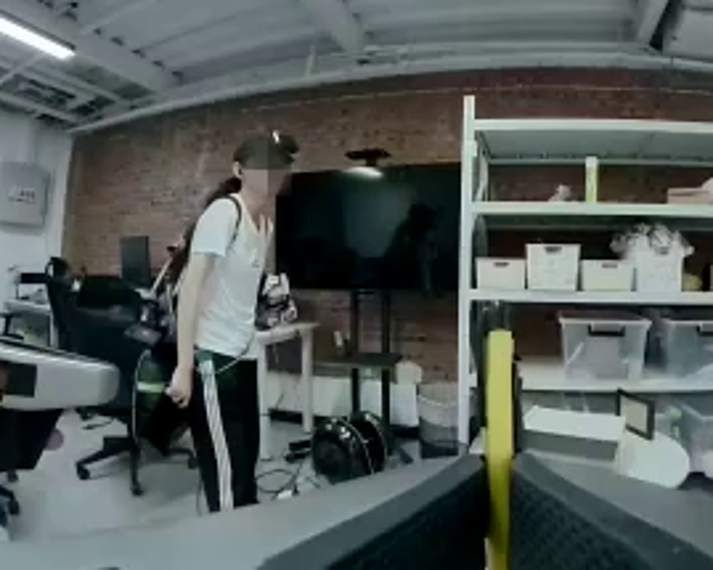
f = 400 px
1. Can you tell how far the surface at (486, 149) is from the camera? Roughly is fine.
roughly 220 cm
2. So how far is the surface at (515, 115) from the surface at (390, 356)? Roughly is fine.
roughly 172 cm
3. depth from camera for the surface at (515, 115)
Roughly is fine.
roughly 233 cm
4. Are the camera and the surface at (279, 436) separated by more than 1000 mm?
yes
